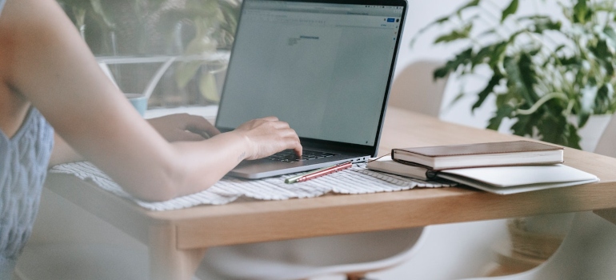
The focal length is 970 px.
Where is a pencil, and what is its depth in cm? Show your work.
Location: (319, 173)
Opposite edges: (285, 182), (352, 163)
Size in the image = sqrt((352 - 285)^2 + (182 - 163)^2) = 70 px
Real size: about 8.8 cm
Distance = focal length * real size / size in the image = 970 * 8.8 / 70 = 121.9 cm
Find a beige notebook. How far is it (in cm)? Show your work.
Location: (481, 154)
Opposite edges: (391, 156), (562, 153)
Size in the image = sqrt((562 - 391)^2 + (156 - 153)^2) = 171 px
Real size: about 21.6 cm
Distance = focal length * real size / size in the image = 970 * 21.6 / 171 = 122.5 cm
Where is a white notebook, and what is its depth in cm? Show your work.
Location: (519, 177)
Opposite edges: (438, 175), (598, 178)
Size in the image = sqrt((598 - 438)^2 + (178 - 175)^2) = 160 px
Real size: about 19.5 cm
Distance = focal length * real size / size in the image = 970 * 19.5 / 160 = 118.2 cm
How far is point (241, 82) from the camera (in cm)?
157.4
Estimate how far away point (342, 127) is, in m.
1.429
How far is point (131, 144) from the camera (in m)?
1.027
